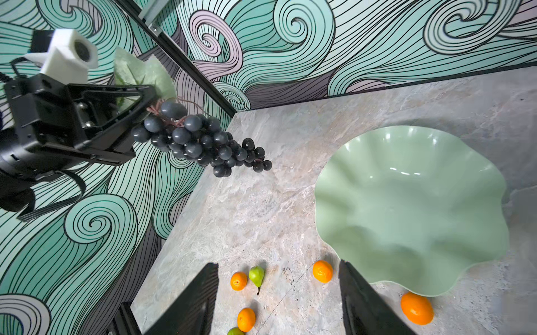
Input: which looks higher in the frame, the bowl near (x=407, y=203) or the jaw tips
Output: The bowl near (x=407, y=203).
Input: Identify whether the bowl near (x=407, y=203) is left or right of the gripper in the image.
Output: Right.
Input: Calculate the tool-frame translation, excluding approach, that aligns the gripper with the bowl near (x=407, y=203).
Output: Right by 8.4 inches, then down by 4.0 inches.
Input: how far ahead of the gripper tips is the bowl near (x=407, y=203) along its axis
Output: 7.1 inches.
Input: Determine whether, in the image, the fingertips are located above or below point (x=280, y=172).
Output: Below.
